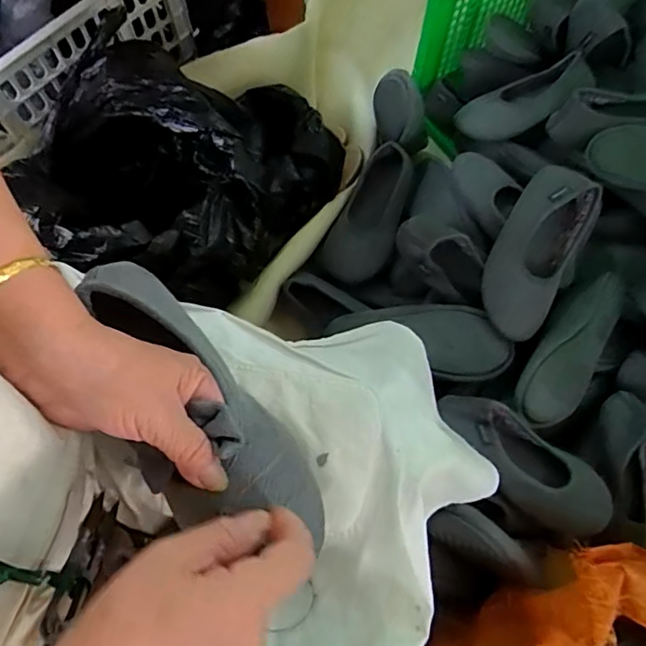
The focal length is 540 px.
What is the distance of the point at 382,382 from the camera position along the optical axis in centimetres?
39.9

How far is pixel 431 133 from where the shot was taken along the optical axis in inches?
38.77

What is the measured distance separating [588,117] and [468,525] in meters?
0.601

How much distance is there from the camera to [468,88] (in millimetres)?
934

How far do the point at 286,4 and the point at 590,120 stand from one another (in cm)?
46.5

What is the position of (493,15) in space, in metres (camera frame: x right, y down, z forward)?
(0.280, -0.504, 0.882)

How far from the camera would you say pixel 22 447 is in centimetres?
26.3

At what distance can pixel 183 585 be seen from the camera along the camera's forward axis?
0.250m

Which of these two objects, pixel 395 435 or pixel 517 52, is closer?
pixel 395 435

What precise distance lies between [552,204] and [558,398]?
0.819 feet

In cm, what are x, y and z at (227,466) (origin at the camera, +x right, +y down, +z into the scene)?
(-5.6, 8.4, 31.6)

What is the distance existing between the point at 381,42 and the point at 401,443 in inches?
35.77

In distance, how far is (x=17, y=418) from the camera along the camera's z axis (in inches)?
10.16

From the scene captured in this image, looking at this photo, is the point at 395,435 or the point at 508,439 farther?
the point at 508,439

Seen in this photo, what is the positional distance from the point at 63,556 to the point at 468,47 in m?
0.921

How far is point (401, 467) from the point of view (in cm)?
37.0

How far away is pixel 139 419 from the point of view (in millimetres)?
282

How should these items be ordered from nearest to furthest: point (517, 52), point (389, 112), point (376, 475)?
point (376, 475), point (389, 112), point (517, 52)

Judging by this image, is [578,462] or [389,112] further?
[389,112]

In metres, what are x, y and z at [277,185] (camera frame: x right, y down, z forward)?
(-0.067, -0.201, 0.787)

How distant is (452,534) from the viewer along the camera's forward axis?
1.975 feet

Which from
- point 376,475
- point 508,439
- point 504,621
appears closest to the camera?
point 376,475

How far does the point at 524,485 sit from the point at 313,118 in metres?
0.565
